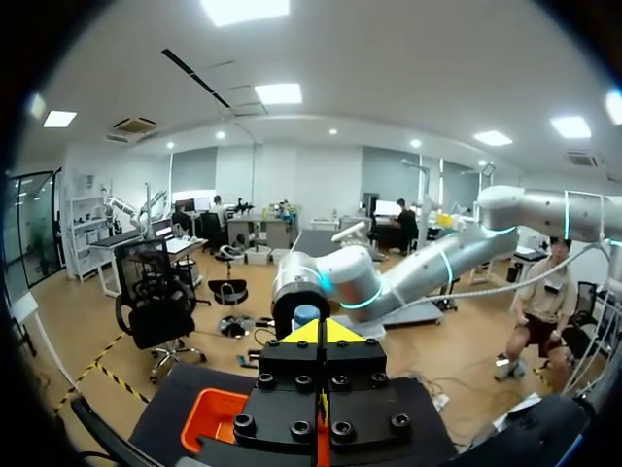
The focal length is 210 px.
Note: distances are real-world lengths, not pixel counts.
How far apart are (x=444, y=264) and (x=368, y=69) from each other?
2.262 metres

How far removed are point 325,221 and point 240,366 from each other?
2.738 metres

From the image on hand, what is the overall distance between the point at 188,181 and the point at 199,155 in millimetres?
776

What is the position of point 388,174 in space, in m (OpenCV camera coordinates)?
(1.743, -1.779, 4.931)

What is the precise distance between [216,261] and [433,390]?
3.682 metres

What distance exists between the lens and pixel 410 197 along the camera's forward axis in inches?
199.46

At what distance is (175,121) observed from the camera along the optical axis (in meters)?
2.470

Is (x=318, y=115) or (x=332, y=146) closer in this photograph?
(x=318, y=115)

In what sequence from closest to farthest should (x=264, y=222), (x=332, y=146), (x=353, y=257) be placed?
(x=353, y=257) → (x=264, y=222) → (x=332, y=146)

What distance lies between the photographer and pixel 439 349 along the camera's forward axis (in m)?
1.450

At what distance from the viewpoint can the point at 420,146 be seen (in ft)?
13.187

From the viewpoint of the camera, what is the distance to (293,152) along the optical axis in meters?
4.496

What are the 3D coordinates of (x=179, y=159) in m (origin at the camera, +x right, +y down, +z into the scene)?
(-3.950, -2.359, 4.414)

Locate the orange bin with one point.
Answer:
[209, 419]

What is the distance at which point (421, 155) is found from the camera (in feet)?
15.701

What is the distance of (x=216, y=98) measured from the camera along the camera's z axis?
2.078 m

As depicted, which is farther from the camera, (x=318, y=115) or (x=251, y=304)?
(x=318, y=115)

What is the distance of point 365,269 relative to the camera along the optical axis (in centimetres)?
37.5
